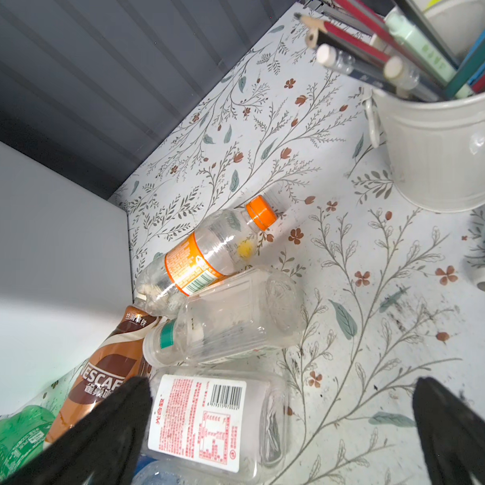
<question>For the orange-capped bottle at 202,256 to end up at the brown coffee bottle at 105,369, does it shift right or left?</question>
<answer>Left.</answer>
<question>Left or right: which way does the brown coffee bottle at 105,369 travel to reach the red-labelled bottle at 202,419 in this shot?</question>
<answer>Right.</answer>
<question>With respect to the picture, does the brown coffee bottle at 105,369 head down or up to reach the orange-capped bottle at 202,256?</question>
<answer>Up.</answer>
